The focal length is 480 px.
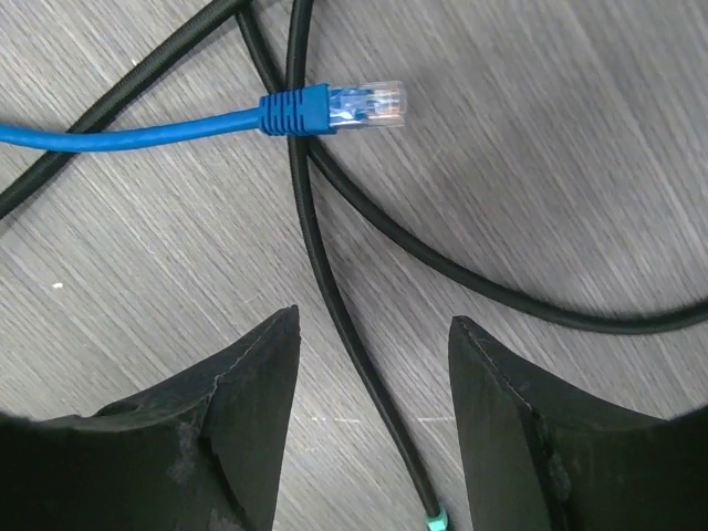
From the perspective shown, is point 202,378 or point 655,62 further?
point 655,62

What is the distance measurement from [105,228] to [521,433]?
0.17m

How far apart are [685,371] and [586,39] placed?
0.449 ft

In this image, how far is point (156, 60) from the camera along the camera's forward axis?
161 millimetres

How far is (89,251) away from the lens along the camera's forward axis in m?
0.19

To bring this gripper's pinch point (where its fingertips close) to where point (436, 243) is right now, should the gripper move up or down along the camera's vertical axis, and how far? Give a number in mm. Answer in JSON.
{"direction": "up", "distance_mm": 25}

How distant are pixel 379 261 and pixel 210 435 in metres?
0.12

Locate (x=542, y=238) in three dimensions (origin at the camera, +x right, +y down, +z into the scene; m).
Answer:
(0.071, -0.010, 0.176)

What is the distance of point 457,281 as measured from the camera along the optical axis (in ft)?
0.59

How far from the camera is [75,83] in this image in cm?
17.0

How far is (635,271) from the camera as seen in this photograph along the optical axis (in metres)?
0.18

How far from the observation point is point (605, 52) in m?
0.16

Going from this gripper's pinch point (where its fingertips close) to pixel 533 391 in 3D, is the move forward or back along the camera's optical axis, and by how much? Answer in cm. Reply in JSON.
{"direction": "back", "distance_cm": 6.8}

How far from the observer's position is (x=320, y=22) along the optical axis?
0.523ft

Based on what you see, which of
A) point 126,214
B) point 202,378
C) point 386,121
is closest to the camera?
point 202,378

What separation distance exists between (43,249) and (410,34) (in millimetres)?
159

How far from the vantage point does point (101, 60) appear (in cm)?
16.7

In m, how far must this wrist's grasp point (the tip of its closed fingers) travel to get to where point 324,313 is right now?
0.04

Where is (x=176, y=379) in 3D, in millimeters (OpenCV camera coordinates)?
(-34, 22, 93)

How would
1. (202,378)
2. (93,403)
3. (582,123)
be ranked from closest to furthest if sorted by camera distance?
1. (202,378)
2. (582,123)
3. (93,403)

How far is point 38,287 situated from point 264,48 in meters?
0.13

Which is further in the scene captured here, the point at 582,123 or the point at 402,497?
the point at 402,497

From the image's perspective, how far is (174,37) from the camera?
15.8 cm

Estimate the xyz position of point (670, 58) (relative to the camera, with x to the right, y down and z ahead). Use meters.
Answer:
(0.107, -0.070, 0.155)

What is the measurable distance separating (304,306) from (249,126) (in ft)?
0.23

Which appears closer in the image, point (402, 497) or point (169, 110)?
point (169, 110)

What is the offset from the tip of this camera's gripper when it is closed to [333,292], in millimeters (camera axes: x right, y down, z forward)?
(-12, -7, 31)
